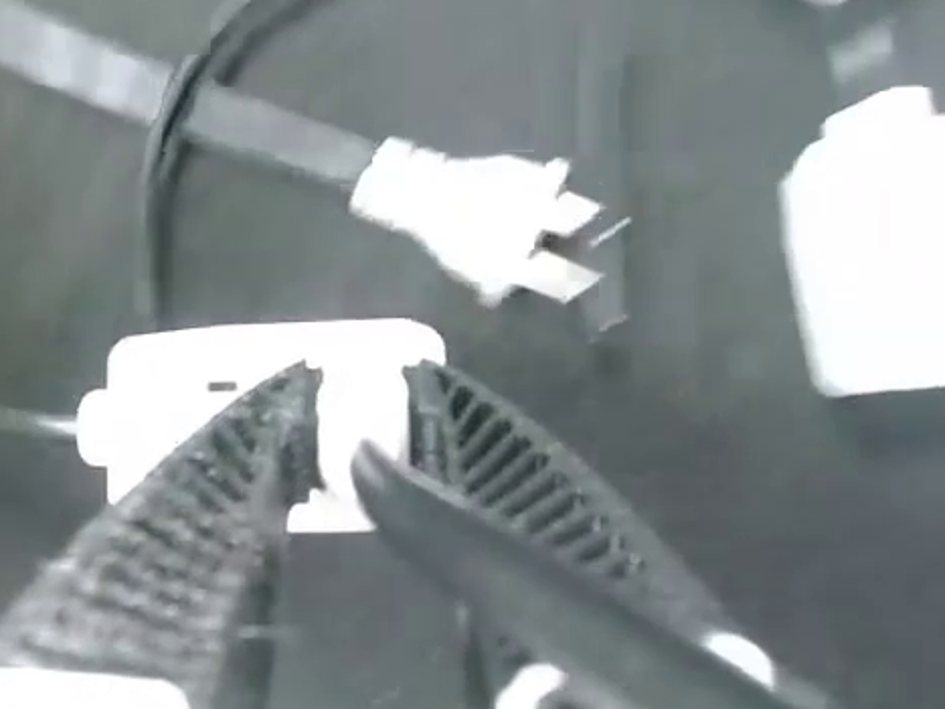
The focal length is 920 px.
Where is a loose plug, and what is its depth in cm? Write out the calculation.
Position in the image: (478, 211)
Endpoints: (350, 209), (562, 236)
Size in pixels = sqrt((562 - 350)^2 + (236 - 209)^2) = 214 px
Real size: about 4.7 cm
Distance = focal length * real size / size in pixels = 920 * 4.7 / 214 = 20.2 cm
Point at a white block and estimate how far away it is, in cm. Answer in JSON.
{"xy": [173, 404], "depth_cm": 14.5}
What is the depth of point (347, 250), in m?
0.202
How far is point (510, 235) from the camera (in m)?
0.187
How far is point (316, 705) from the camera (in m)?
0.184
